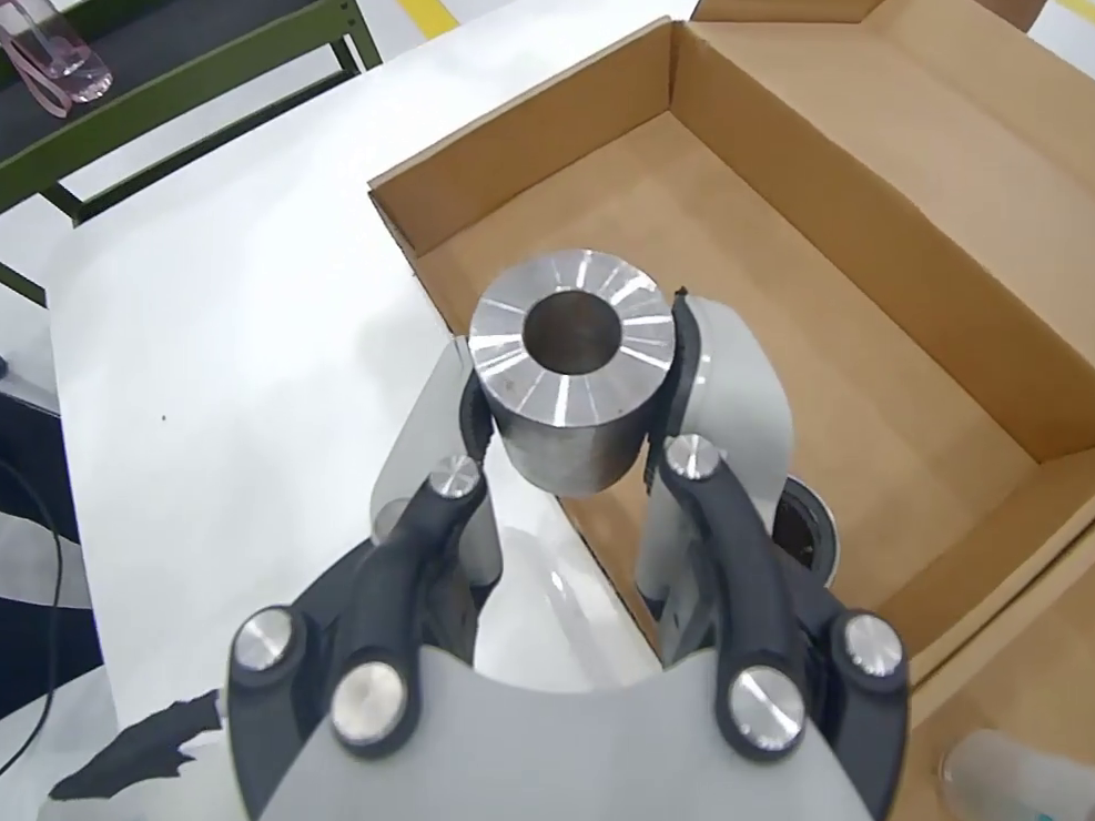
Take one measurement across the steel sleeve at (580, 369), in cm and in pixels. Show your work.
Real size ≈ 4.0 cm
Edge pixels: (489, 406), (674, 331)
Size in pixels = √((674 - 489)² + (406 - 331)²) = 200 px
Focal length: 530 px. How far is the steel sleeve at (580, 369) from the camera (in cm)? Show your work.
Distance = focal length × real size / size in pixels = 530 × 4.0 / 200 = 10.6 cm
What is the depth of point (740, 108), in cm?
30.7
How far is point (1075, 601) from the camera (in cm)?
22.3
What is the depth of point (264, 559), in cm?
27.6
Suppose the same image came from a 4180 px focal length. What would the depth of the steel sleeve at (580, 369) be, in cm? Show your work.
Distance = focal length × real size / size in pixels = 4180 × 4.0 / 200 = 83.6 cm
